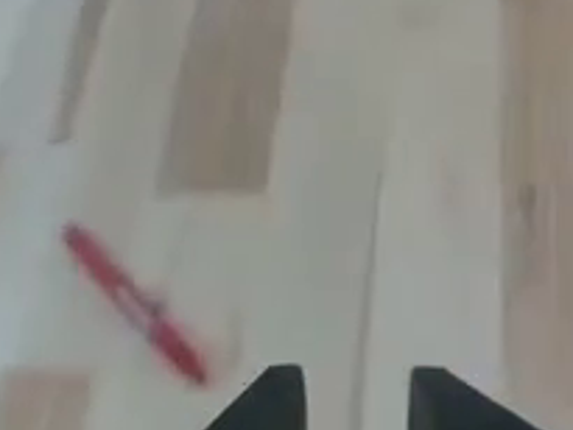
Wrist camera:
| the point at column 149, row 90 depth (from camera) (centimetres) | 38.9 |
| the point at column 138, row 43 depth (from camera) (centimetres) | 40.8 |
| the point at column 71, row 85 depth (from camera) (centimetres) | 40.1 |
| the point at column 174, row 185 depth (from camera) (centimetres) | 35.8 |
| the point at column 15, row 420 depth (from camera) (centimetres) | 31.5 |
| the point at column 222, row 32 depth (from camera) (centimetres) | 40.0 |
